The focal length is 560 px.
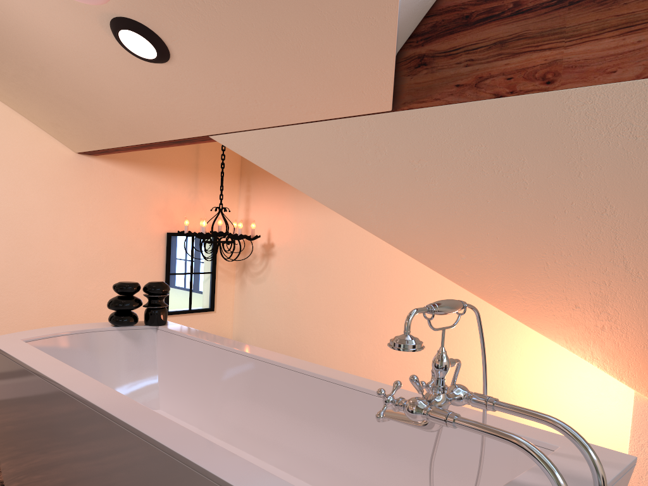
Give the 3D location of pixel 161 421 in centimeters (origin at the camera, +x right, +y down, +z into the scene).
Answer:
(-41, 39, 140)

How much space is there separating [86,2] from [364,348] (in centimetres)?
257

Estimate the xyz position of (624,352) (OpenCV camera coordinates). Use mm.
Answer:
(1069, 308, 1991)

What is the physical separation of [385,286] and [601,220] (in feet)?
6.56

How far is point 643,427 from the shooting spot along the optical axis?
2.12m

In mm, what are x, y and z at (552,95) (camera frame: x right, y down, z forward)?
(627, -468, 1541)

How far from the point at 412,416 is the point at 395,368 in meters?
2.51

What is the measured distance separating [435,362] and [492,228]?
931 millimetres

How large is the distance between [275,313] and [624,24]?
3.32 metres

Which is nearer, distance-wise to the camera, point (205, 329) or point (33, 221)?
point (33, 221)

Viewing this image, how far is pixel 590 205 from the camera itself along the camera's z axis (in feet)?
5.52

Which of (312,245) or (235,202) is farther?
(235,202)

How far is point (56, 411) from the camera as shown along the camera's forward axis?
5.54ft

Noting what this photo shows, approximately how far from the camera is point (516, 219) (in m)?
1.88

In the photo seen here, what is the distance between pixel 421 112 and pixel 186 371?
57.6 inches

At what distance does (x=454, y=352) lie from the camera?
130 inches

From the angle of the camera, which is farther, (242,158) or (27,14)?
(242,158)

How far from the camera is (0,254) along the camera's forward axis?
3426 mm

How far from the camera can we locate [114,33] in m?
2.12

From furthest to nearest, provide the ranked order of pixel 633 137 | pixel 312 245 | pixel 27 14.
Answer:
pixel 312 245 → pixel 27 14 → pixel 633 137

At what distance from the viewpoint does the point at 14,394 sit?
1949 millimetres

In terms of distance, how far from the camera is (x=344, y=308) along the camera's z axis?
12.7 ft

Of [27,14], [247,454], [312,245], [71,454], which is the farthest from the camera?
[312,245]
